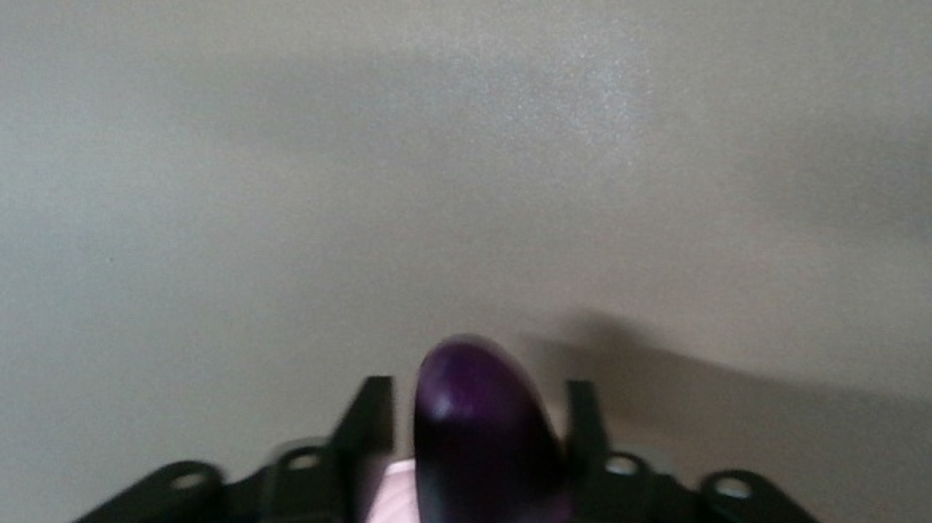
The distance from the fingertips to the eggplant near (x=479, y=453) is 0.017 m.
